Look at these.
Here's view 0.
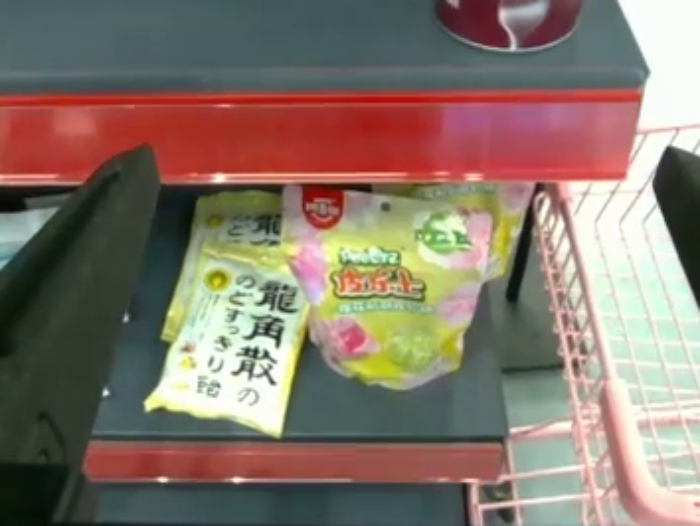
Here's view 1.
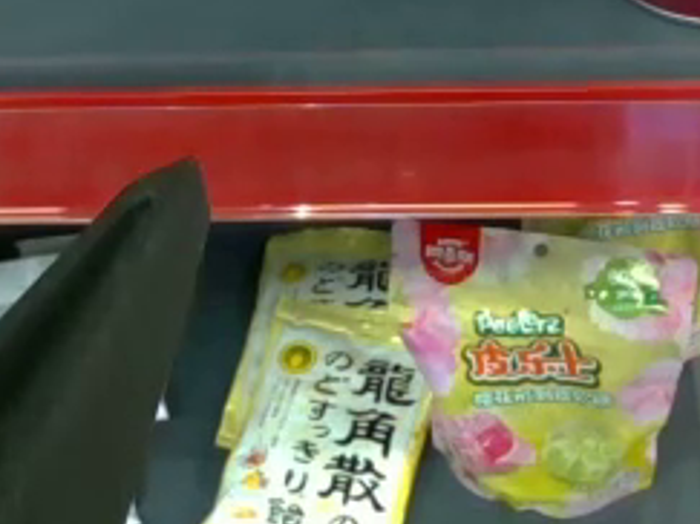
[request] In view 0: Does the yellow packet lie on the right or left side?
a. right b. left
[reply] b
